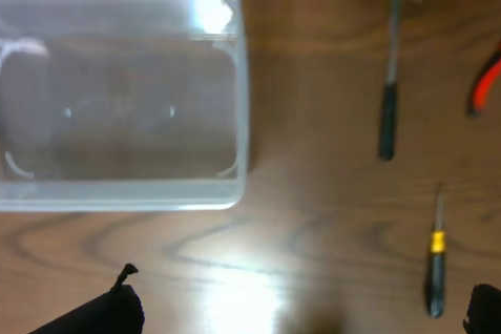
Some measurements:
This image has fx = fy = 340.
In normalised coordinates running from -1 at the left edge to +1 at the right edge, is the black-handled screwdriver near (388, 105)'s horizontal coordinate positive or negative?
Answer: positive
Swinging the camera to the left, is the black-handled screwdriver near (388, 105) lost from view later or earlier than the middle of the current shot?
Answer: earlier
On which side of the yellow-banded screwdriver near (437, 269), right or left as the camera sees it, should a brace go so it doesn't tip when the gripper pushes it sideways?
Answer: right
